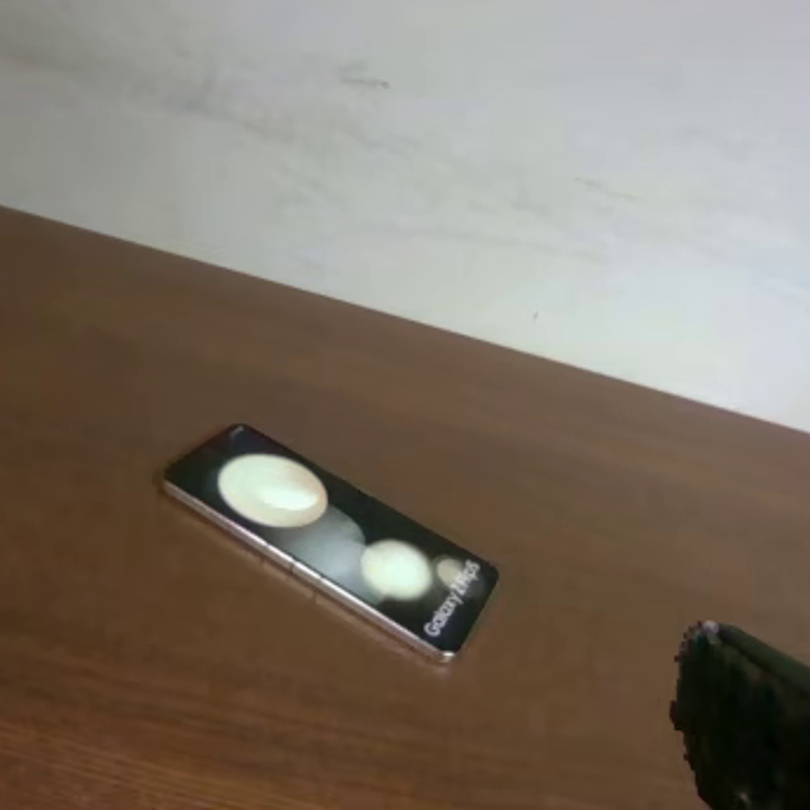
If you measured the phone with a tape, what would you get along its longest side? Give it in cm. Tell me briefly.
Answer: Judging from the image, the phone is about 16.6 centimetres long.
Please tell me the depth of the phone as seen from the camera. Give it in cm. Tell me briefly.
Answer: The estimated depth of the phone from the camera is 36.8 centimetres.
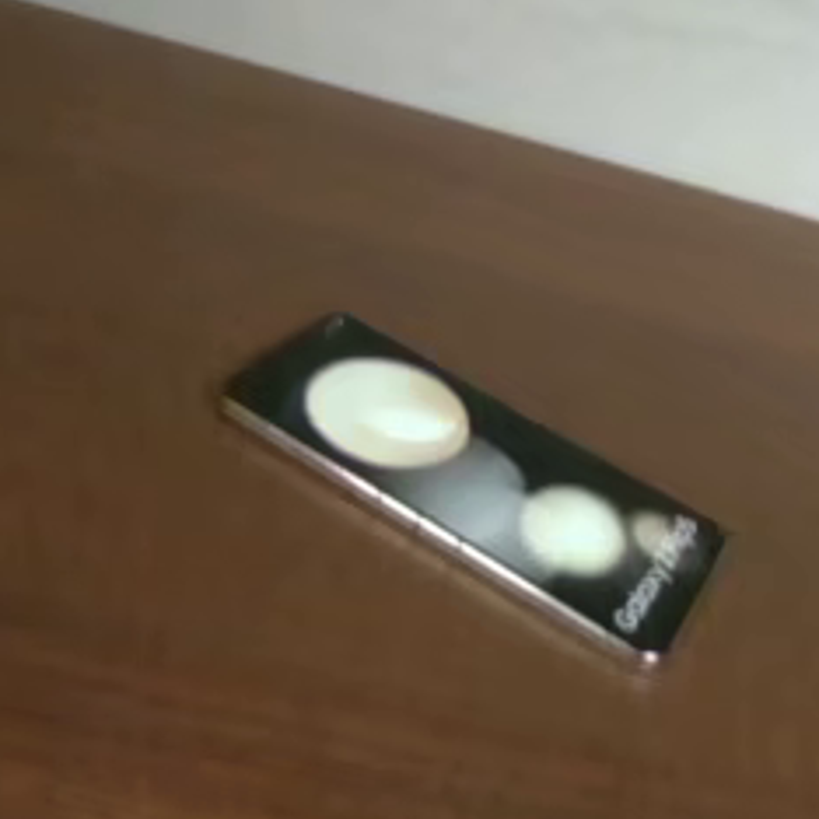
Please tell me the depth of the phone as seen from the camera. Give it in cm. Tell me briefly.
Answer: The estimated depth of the phone from the camera is 35.7 centimetres.
